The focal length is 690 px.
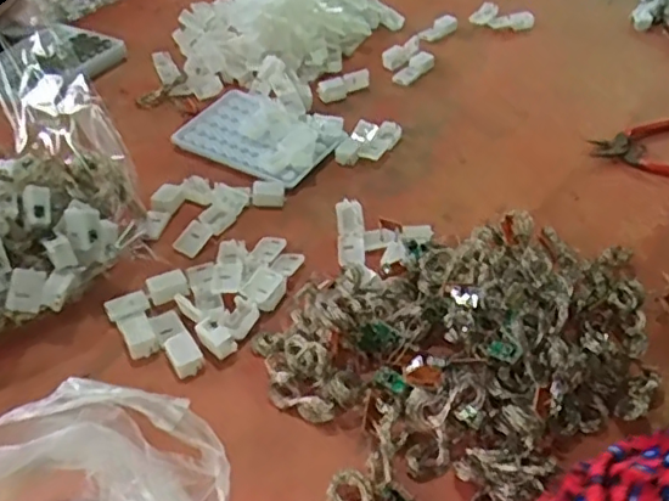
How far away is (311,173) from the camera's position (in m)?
0.593

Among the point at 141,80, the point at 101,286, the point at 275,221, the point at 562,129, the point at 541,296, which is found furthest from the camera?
the point at 141,80

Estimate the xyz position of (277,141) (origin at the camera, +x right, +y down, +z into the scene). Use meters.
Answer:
(-0.049, -0.095, 0.599)

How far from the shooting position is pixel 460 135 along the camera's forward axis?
628 millimetres

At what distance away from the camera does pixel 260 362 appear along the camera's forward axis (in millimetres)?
447

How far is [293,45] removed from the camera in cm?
70.1

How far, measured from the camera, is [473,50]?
72.9 cm

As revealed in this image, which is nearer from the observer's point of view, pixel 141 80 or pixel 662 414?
pixel 662 414

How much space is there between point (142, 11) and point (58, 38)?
13.0cm

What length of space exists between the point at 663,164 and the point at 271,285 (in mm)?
365

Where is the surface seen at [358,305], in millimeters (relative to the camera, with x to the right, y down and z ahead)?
(16, 36, 452)

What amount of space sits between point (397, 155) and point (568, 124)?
168mm

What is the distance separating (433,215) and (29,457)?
1.051ft

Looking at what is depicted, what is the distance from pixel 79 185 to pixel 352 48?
37.5 centimetres

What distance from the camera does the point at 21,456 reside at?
0.351 m

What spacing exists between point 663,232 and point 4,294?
476mm

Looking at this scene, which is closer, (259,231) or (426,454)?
(426,454)

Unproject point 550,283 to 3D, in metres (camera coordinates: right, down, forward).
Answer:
(0.139, 0.022, 0.433)

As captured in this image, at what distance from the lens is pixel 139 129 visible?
64.2 cm

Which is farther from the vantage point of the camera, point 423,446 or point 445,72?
point 445,72

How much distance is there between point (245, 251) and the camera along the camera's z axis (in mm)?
512

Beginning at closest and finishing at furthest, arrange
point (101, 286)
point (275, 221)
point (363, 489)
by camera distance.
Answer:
point (363, 489) → point (101, 286) → point (275, 221)

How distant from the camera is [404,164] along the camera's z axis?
598 mm
